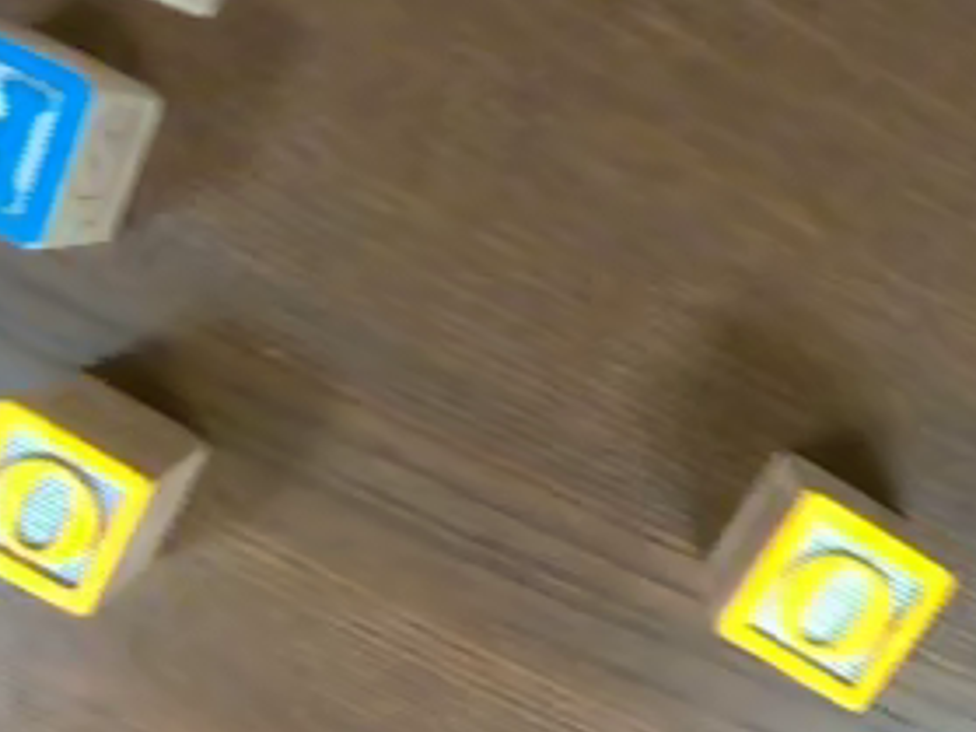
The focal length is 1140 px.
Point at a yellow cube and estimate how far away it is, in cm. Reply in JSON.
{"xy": [75, 481], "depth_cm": 19.6}
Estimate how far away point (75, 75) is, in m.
0.181
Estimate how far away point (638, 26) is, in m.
0.205
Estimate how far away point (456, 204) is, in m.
0.213
